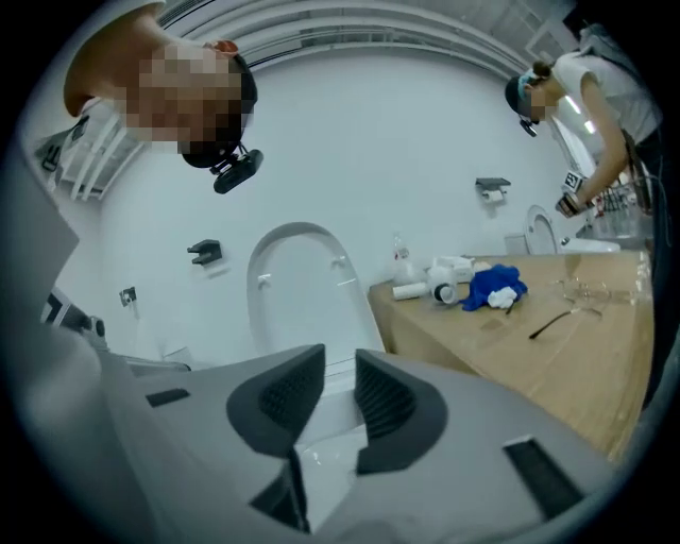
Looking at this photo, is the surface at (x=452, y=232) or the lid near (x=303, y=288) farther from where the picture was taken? I think the surface at (x=452, y=232).
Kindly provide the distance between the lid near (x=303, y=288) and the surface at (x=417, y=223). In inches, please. 24.7 in
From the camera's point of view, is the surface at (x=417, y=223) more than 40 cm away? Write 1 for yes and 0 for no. 1
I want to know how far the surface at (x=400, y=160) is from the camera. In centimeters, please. Close to 74.4 cm.
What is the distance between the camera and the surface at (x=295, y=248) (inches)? I'd say 20.9 in.
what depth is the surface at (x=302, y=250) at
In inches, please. I'd say 20.9 in.
